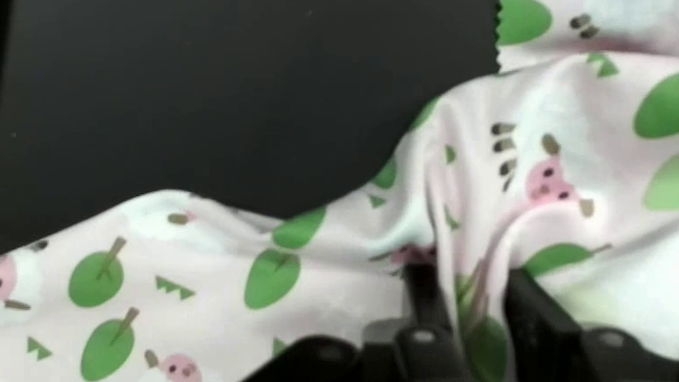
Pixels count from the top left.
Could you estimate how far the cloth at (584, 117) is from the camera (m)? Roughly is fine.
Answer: 0.16m
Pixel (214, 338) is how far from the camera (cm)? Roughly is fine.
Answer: 17cm
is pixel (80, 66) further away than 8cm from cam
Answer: yep
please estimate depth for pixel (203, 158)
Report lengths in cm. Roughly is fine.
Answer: 18cm
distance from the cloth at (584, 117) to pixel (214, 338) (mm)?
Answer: 111mm
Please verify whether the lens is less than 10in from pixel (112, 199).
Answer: yep
